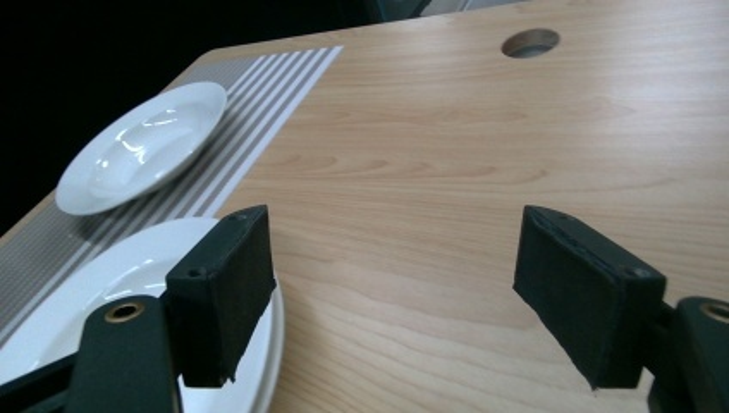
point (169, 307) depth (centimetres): 6.8
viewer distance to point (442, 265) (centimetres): 22.3
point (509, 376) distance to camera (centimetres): 17.4
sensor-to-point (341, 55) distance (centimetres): 45.7
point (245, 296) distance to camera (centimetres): 8.1
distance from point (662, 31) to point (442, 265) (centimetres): 26.0
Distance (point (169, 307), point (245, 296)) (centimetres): 1.6
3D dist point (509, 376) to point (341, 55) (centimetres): 39.8
